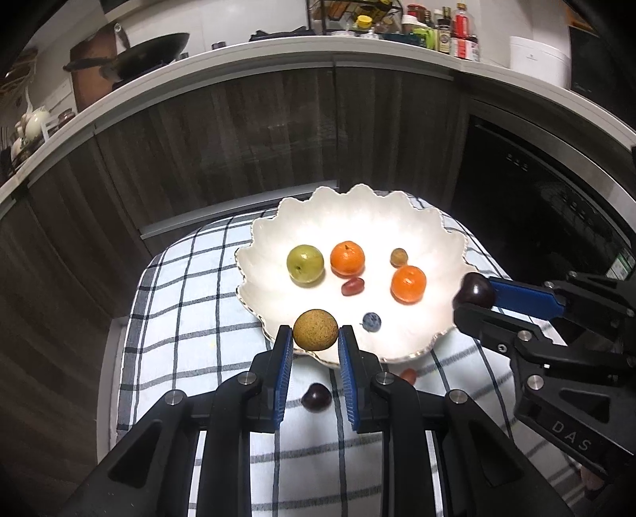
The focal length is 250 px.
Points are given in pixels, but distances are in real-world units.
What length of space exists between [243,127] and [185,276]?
359 millimetres

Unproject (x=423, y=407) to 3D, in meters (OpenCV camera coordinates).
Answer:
(0.036, 0.045, 0.066)

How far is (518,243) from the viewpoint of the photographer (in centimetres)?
48.9

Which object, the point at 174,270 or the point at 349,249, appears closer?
the point at 349,249

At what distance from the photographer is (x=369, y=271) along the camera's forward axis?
0.33 meters

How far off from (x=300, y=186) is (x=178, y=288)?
41.8 cm

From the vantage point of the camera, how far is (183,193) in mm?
542

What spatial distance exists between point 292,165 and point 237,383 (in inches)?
23.04

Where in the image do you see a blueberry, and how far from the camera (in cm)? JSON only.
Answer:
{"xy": [371, 321], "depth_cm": 26.0}

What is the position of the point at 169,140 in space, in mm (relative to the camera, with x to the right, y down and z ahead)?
(-337, -300, 433)

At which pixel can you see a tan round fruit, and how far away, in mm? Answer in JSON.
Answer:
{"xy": [316, 329], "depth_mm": 117}

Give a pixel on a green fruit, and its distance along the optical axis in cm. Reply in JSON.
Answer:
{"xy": [305, 263], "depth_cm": 29.6}

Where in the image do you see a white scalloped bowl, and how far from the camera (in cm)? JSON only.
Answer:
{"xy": [357, 223], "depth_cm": 37.6}

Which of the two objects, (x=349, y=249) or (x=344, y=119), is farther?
(x=344, y=119)

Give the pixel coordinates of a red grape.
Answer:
(408, 375)

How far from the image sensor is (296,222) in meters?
0.36

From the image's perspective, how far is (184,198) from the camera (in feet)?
1.81

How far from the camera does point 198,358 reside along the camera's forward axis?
25.6cm

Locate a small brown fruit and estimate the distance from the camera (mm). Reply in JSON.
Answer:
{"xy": [398, 257], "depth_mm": 319}

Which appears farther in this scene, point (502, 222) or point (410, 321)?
point (502, 222)

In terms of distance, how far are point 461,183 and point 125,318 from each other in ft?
4.47

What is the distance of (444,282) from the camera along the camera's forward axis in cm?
28.1

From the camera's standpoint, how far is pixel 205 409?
0.215ft
